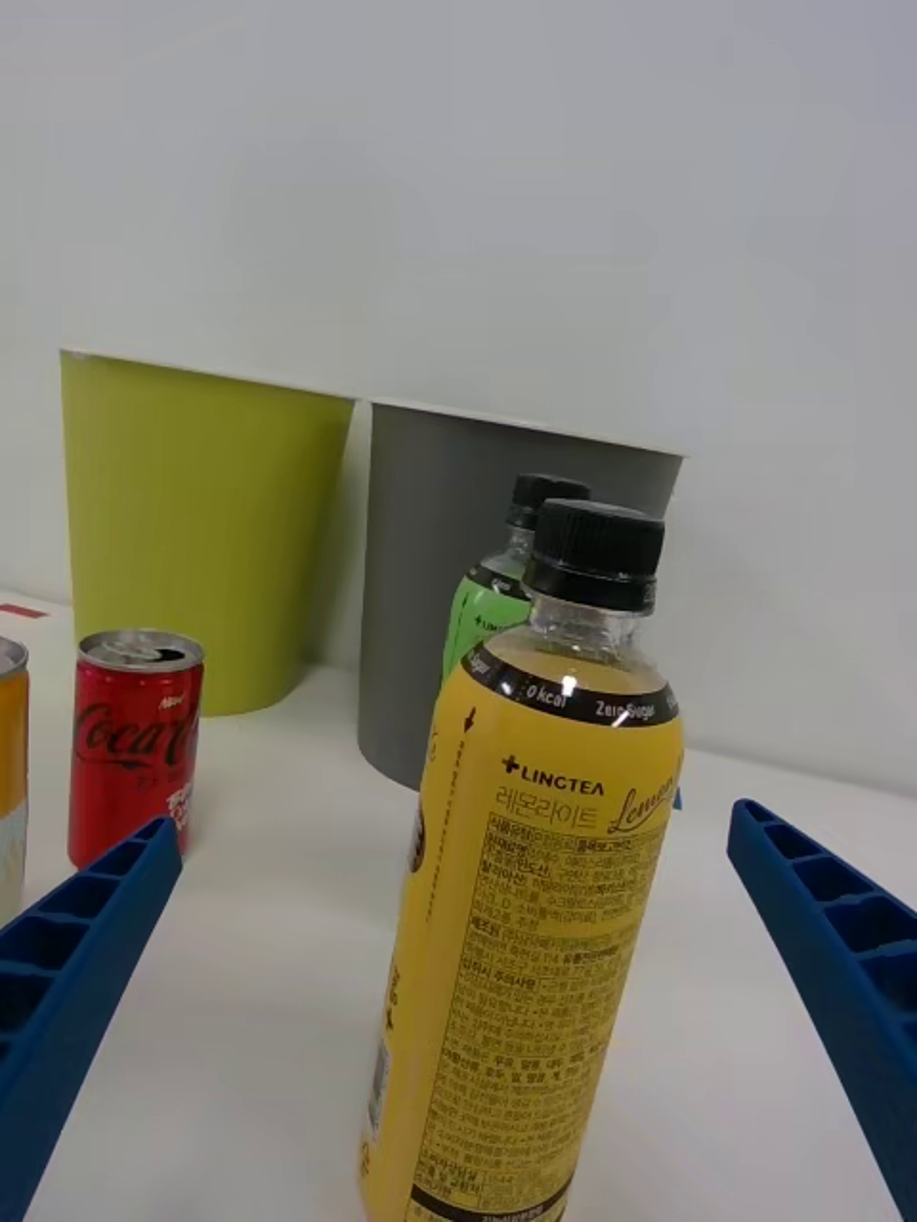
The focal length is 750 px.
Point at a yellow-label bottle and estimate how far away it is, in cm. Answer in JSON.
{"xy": [537, 898], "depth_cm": 16.8}
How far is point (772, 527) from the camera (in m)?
0.559
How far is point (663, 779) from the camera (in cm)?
16.9
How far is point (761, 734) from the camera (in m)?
0.604
